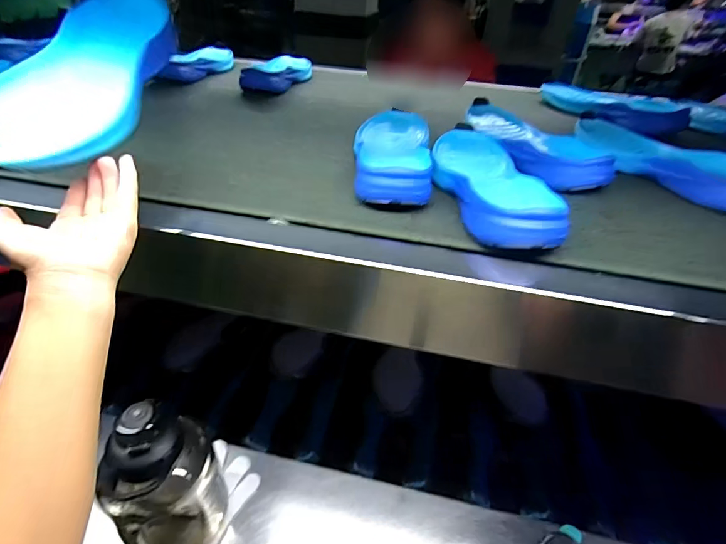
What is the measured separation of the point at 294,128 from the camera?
627 millimetres

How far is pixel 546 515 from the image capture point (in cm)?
61.8

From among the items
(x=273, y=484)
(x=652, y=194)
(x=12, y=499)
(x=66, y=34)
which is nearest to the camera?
(x=12, y=499)

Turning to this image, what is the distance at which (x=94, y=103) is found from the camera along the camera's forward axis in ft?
1.293

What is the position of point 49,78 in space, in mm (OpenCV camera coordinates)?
(-297, -184, 373)

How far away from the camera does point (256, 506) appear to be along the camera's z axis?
1.862 ft

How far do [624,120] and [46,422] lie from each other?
35.25 inches

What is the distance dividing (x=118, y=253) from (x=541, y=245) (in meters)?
0.346

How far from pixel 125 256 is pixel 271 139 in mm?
336

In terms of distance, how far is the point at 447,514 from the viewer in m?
0.574

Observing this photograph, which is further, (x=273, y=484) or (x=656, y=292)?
(x=273, y=484)

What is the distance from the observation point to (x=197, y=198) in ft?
1.409

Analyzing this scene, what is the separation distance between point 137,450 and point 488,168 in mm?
512

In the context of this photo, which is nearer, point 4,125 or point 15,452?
point 15,452

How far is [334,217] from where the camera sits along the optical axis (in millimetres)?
414

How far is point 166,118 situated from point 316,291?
0.381 metres

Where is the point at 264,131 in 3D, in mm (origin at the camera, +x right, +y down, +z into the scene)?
(-155, -222, 619)

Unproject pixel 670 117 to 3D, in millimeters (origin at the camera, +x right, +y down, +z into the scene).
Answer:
(527, -265, 672)

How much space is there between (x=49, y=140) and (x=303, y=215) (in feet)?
0.768

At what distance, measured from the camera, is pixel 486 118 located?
0.650 meters

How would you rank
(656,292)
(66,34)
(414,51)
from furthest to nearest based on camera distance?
1. (414,51)
2. (66,34)
3. (656,292)

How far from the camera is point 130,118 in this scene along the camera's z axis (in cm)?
36.7

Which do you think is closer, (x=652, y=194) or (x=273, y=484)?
(x=652, y=194)
